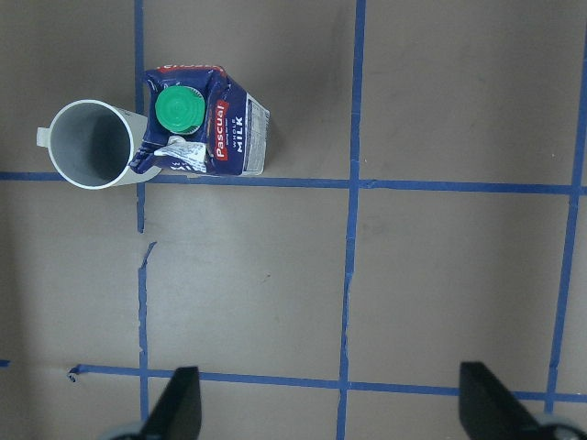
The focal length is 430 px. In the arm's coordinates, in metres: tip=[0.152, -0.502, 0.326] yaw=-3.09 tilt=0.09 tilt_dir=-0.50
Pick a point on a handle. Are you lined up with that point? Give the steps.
Handle: pixel (41, 132)
Spot straight below the gripper: (328, 252)
Gap right in the image ≈ -0.272 m
Gap up in the image ≈ 0.131 m
Image right, in the arm's axes = (cos(yaw), sin(yaw)) = (cos(-3.09), sin(-3.09)) = (-0.999, -0.052)
Image up, in the arm's axes = (-sin(yaw), cos(yaw)) = (0.052, -0.999)
Move = gap right × image right + gap up × image up = -0.272 × (-0.999, -0.052) + 0.131 × (0.052, -0.999) = (0.279, -0.117) m
Goal = tip + move = (0.152, -0.502) + (0.279, -0.117) = (0.431, -0.619) m
Distance to move = √(0.279² + (-0.117)²) = 0.303 m
Lined up (within 0.02 m)? 0.303 ≥ 0.02, so no
